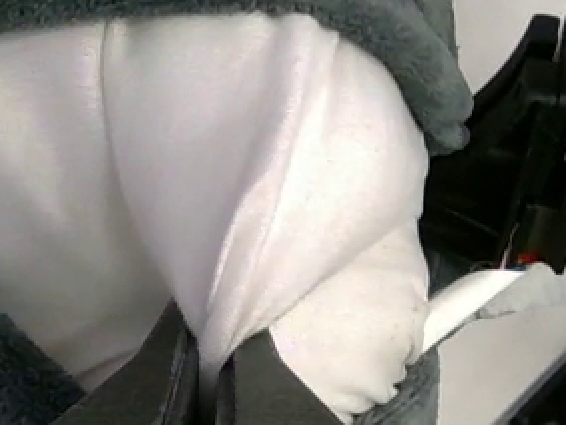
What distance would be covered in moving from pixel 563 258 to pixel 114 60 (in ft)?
0.75

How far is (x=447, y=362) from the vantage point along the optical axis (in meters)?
0.59

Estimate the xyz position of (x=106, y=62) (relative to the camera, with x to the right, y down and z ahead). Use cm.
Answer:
(-3.5, -3.0, 15.5)

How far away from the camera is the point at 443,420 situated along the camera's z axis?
592 millimetres

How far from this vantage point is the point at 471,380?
2.001 ft

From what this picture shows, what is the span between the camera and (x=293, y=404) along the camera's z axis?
0.09m

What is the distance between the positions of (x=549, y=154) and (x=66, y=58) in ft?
0.67

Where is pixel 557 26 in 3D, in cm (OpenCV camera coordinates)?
(10.9, -7.4, 31.8)

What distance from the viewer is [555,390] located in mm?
648

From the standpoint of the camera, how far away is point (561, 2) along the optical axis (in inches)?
26.58

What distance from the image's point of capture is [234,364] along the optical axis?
0.10 meters

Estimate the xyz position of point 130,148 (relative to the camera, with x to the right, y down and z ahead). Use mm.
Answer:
(-30, -13, 154)

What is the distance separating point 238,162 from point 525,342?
1.803ft

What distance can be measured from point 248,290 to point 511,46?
1.844ft

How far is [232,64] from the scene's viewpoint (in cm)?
15.3

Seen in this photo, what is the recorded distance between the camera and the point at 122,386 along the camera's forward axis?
0.10 meters
